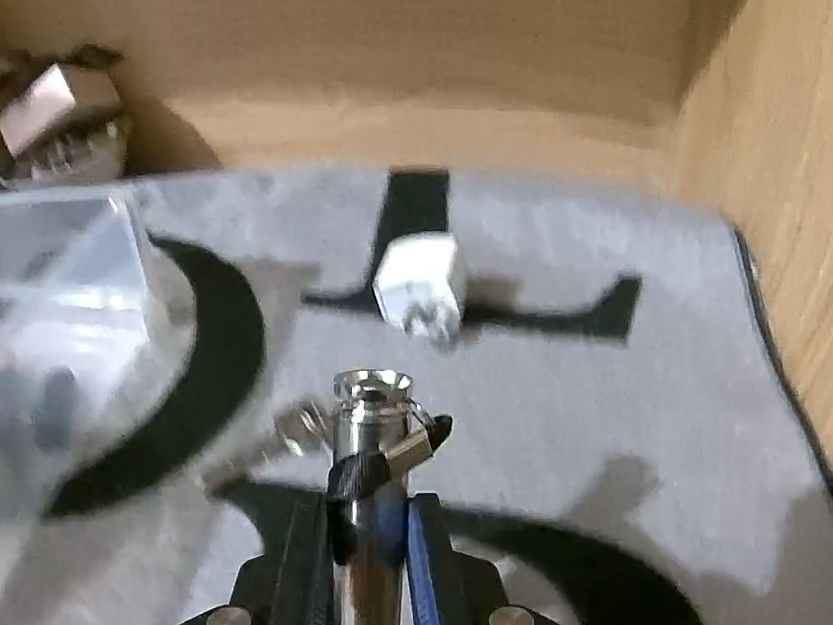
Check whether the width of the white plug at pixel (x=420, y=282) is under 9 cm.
yes
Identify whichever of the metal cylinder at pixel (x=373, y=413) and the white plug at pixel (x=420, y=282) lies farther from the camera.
the white plug
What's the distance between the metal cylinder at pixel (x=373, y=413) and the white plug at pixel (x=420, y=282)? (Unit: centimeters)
13.8 cm
